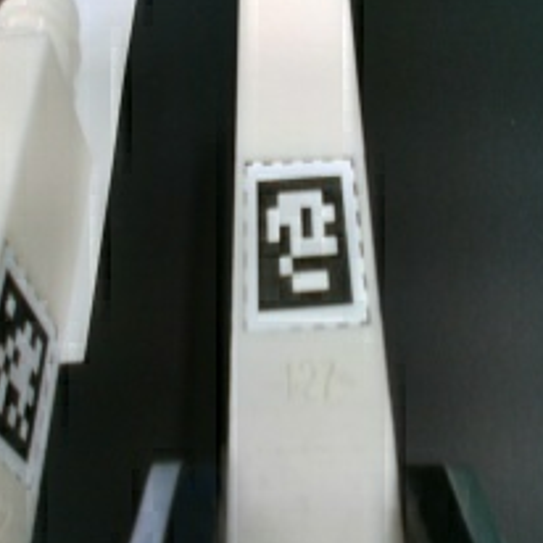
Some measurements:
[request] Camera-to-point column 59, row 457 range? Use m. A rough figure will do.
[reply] 0.11 m
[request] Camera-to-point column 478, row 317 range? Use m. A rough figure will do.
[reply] 0.12 m
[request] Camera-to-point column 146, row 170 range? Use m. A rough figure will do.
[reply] 0.14 m
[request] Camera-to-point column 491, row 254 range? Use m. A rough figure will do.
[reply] 0.12 m
